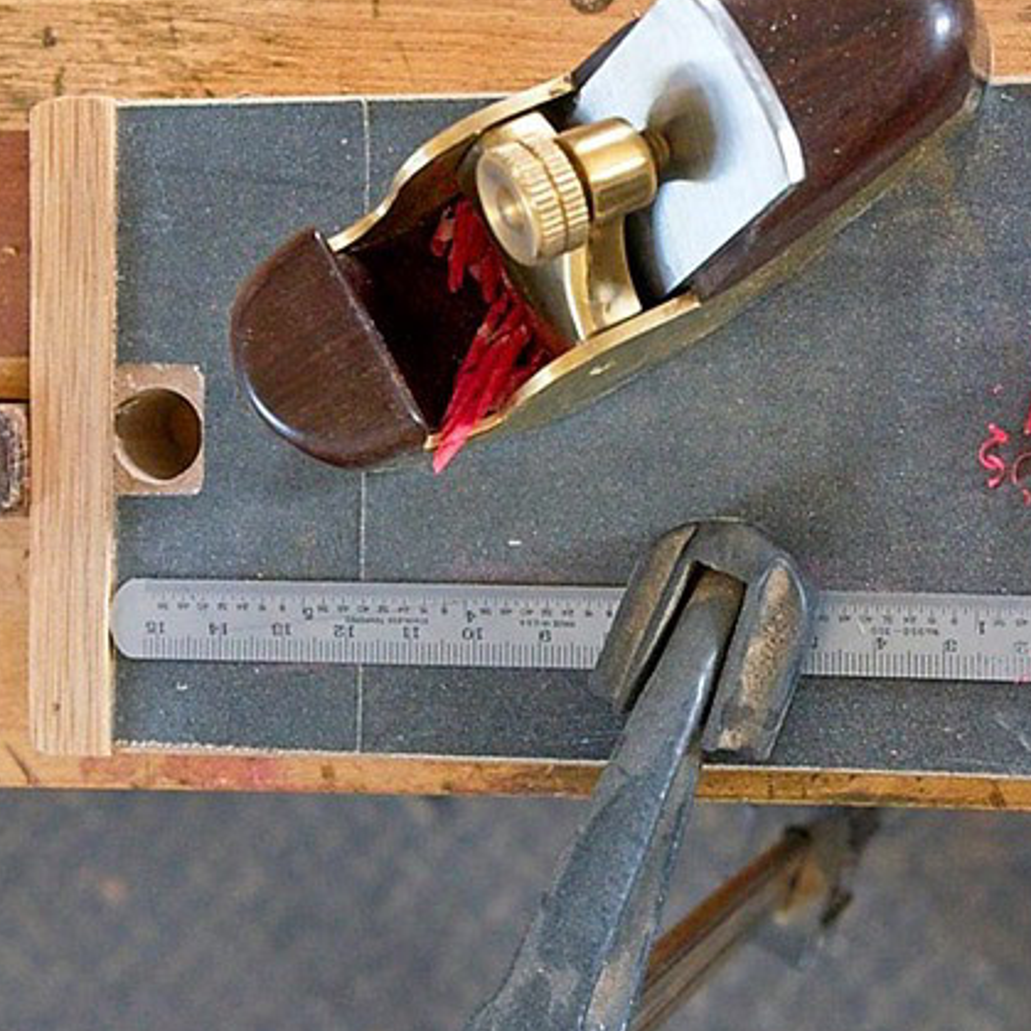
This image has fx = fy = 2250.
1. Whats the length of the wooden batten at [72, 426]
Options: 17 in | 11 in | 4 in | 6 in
4 in
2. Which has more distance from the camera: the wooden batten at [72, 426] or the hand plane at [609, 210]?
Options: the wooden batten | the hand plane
the wooden batten
